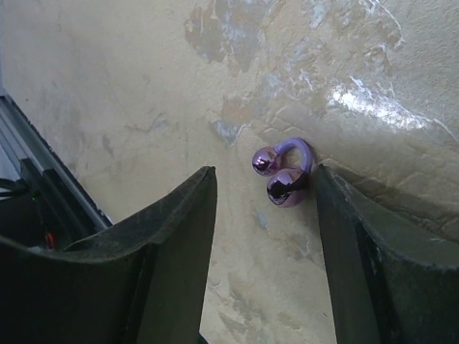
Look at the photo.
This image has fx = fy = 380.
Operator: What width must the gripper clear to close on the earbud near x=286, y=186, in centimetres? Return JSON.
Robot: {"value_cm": 2.1}
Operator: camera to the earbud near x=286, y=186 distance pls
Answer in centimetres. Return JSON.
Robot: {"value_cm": 15.3}
